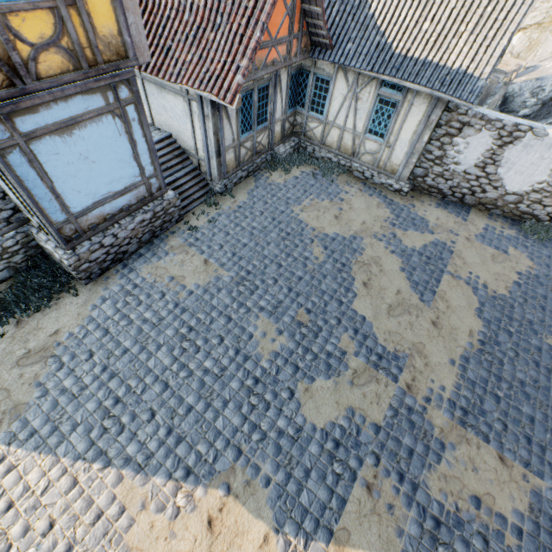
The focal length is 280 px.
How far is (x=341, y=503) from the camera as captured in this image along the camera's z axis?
16.0ft

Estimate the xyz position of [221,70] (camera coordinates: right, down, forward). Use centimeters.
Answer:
(-130, -488, 655)

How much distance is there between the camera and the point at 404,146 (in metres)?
9.53

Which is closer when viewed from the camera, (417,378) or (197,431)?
(197,431)

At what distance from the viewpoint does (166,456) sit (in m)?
5.09

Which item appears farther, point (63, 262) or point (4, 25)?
point (63, 262)

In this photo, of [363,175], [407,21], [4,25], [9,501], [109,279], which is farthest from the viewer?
[363,175]

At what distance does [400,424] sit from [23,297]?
360 inches

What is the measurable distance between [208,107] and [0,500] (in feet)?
30.4

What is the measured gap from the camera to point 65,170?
5.60 meters

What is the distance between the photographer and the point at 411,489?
5078 millimetres

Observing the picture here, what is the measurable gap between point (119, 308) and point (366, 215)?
8.15 m

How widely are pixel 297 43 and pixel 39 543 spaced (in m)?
12.6

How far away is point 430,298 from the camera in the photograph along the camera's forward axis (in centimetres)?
771

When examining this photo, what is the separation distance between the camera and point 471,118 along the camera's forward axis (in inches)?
332

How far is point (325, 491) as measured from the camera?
195 inches

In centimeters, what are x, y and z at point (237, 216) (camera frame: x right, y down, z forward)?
(-127, -198, 912)

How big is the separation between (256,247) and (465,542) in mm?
7564

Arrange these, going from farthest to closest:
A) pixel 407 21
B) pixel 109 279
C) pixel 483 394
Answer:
pixel 407 21, pixel 109 279, pixel 483 394

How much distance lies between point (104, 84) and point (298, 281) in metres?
6.02

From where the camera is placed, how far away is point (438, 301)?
7684 mm

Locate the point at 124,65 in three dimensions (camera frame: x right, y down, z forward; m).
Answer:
(-3.04, -4.21, 5.54)

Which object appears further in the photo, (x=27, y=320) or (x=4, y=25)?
(x=27, y=320)
